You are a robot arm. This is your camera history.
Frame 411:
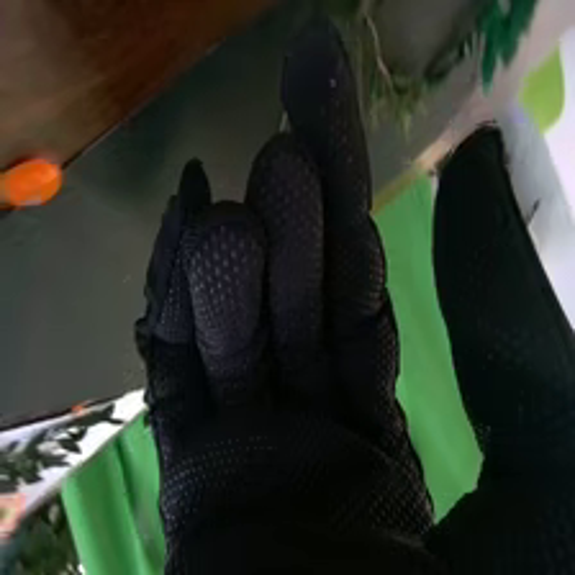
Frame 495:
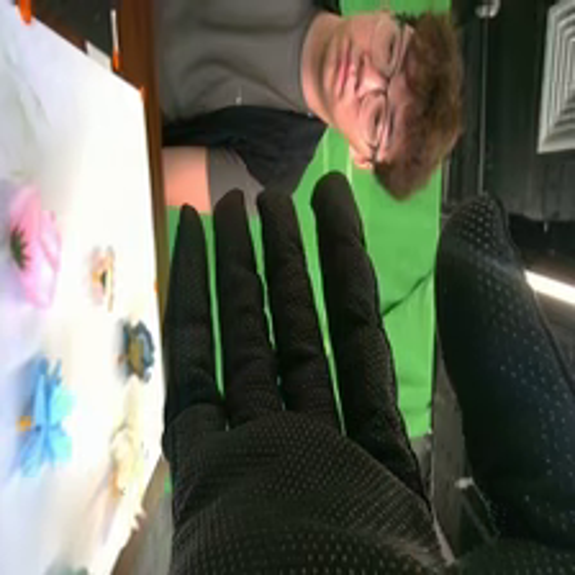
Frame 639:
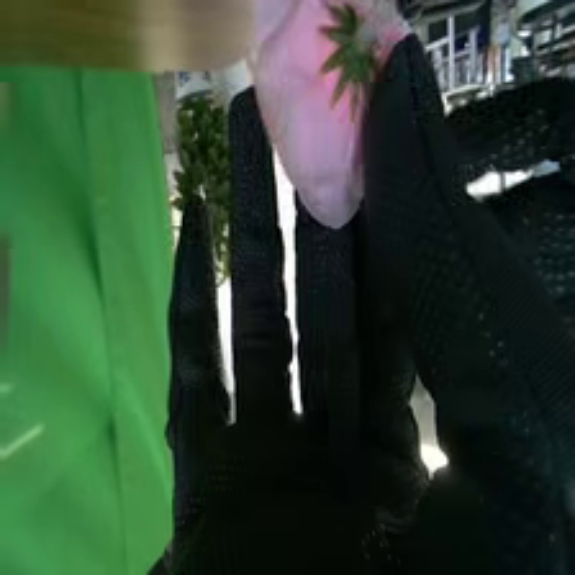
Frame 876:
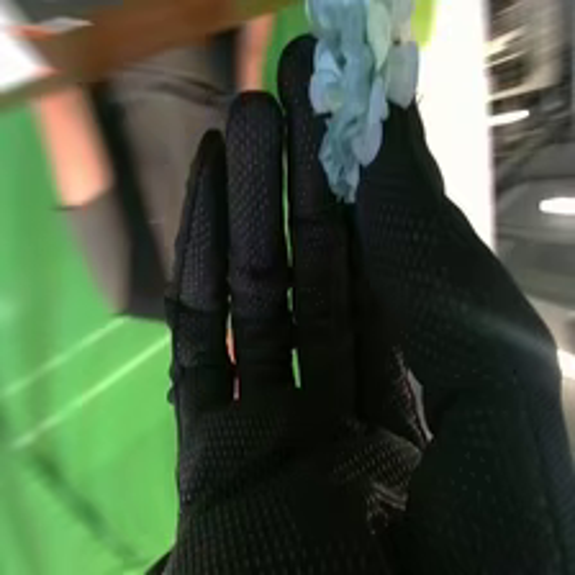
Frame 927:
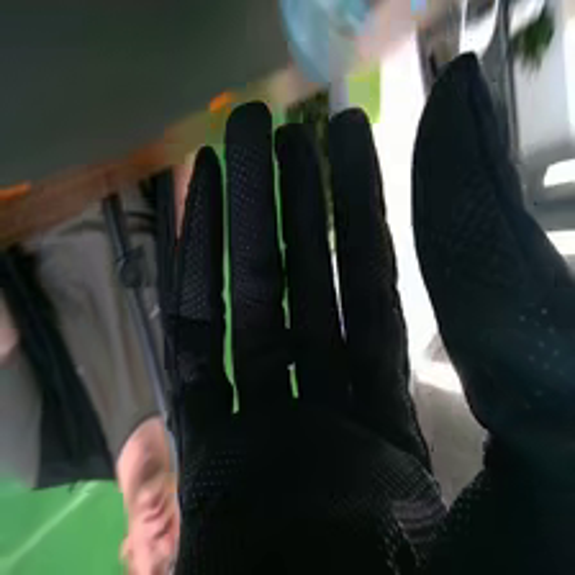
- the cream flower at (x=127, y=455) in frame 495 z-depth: 0.30 metres.
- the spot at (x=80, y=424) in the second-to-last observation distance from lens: 1.19 metres.
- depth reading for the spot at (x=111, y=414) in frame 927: 0.68 metres.
